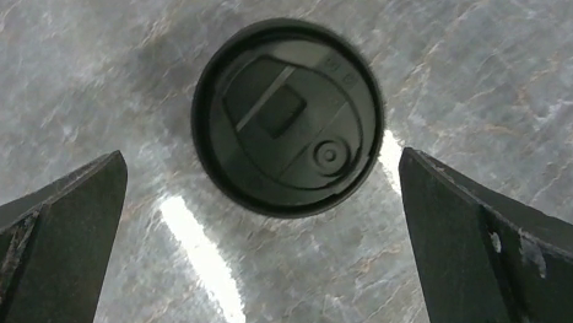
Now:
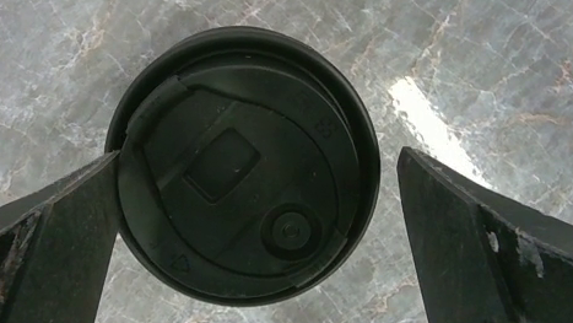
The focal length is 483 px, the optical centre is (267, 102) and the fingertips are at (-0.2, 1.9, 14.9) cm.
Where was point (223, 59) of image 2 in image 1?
[281, 39]
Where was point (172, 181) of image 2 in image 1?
[246, 124]
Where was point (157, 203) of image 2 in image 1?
[237, 140]
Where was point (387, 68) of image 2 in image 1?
[387, 77]
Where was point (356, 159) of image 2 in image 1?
[374, 111]
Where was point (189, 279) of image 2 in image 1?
[260, 194]
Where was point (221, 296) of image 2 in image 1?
[282, 205]
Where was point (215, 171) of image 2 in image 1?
[275, 116]
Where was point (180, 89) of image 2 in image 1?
[253, 57]
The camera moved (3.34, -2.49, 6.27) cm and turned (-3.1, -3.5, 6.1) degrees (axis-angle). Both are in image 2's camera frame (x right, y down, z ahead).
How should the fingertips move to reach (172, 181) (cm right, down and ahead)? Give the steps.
Match in image 1: (246, 124)
Lens distortion: small
With the camera's turn undone = (246, 124) rotated by (3.1, 3.5, -6.1) degrees = (277, 98)
Shift in x = 277 − 172 = 105 px
Pixels from centre = 277 − 267 = 10 px
Depth = (focal length × move right − pixels from centre × move ahead) / shift = (483 × 3.34 − 10 × 6.27) / 105 = (1613.22 − 62.7) / 105 = 1550.52 / 105 = 14.8 cm
Right of the camera = (x − centre x) × depth / focal length = (172 − 267) × 14.8 / 483 = -2.9 cm
Down from the camera = (y − centre y) × depth / focal length = (181 − 102) × 14.8 / 483 = 2.4 cm
Offset = (right, down, depth) − fingertips = (-2.9, 2.4, 14.8) − (-0.2, 1.9, 14.9) = (-2.7, 0.5, -0.1) cm
Between the fingers? maybe
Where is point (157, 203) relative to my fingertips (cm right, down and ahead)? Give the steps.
Match in image 1: (237, 140)
Lens distortion: small
With the camera's turn undone = (237, 140) rotated by (3.1, 3.5, -6.1) degrees = (269, 115)
Shift in x = 269 − 157 = 112 px
Pixels from centre = 269 − 267 = 2 px
Depth = (focal length × move right − pixels from centre × move ahead) / shift = (483 × 3.34 − 2 × 6.27) / 112 = (1613.22 − 12.54) / 112 = 1600.68 / 112 = 14.3 cm
Right of the camera = (x − centre x) × depth / focal length = (157 − 267) × 14.3 / 483 = -3.3 cm
Down from the camera = (y − centre y) × depth / focal length = (203 − 102) × 14.3 / 483 = 3.0 cm
Offset = (right, down, depth) − fingertips = (-3.3, 3.0, 14.3) − (-0.2, 1.9, 14.9) = (-3.1, 1.1, -0.6) cm
Between the fingers? maybe
